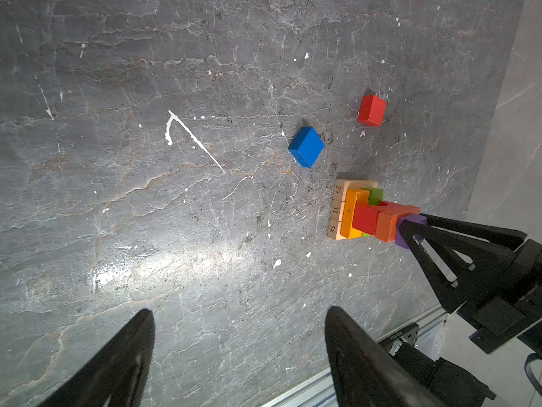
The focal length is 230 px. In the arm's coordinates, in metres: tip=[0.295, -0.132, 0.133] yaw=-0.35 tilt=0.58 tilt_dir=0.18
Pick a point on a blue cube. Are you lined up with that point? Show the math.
Blue cube: at (307, 144)
Where the gripper would land: (168, 230)
Offset right in the image ~ 0.144 m
Offset up in the image ~ 0.070 m
Image right, in the arm's axes = (cos(yaw), sin(yaw)) = (cos(-0.35), sin(-0.35)) = (0.939, -0.343)
Image up, in the arm's axes = (-sin(yaw), cos(yaw)) = (0.343, 0.939)
Move = offset right * image right + offset up * image up = 0.144 * (0.939, -0.343) + 0.070 * (0.343, 0.939) = (0.159, 0.016) m
New position = tip + move = (0.295, -0.132) + (0.159, 0.016) = (0.454, -0.116) m
Distance to move = sqrt(0.159**2 + 0.016**2) = 0.160 m
Lined up (within 0.02 m)? 0.160 >= 0.02, so no
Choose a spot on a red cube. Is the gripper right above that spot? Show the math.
Red cube: at (373, 105)
Where the gripper would land: (168, 230)
Offset right in the image ~ 0.251 m
Offset up in the image ~ 0.115 m
Image right, in the arm's axes = (cos(yaw), sin(yaw)) = (cos(-0.35), sin(-0.35)) = (0.939, -0.343)
Image up, in the arm's axes = (-sin(yaw), cos(yaw)) = (0.343, 0.939)
Move = offset right * image right + offset up * image up = 0.251 * (0.939, -0.343) + 0.115 * (0.343, 0.939) = (0.275, 0.022) m
New position = tip + move = (0.295, -0.132) + (0.275, 0.022) = (0.570, -0.110) m
Distance to move = sqrt(0.275**2 + 0.022**2) = 0.276 m
Lined up (within 0.02 m)? 0.276 >= 0.02, so no
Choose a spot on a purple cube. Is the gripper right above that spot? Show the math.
Purple cube: at (416, 218)
Where the gripper would land: (168, 230)
Offset right in the image ~ 0.244 m
Offset up in the image ~ -0.004 m
Image right, in the arm's axes = (cos(yaw), sin(yaw)) = (cos(-0.35), sin(-0.35)) = (0.939, -0.343)
Image up, in the arm's axes = (-sin(yaw), cos(yaw)) = (0.343, 0.939)
Move = offset right * image right + offset up * image up = 0.244 * (0.939, -0.343) + (-0.004) * (0.343, 0.939) = (0.228, -0.087) m
New position = tip + move = (0.295, -0.132) + (0.228, -0.087) = (0.523, -0.219) m
Distance to move = sqrt(0.228**2 + (-0.087)**2) = 0.244 m
Lined up (within 0.02 m)? 0.244 >= 0.02, so no
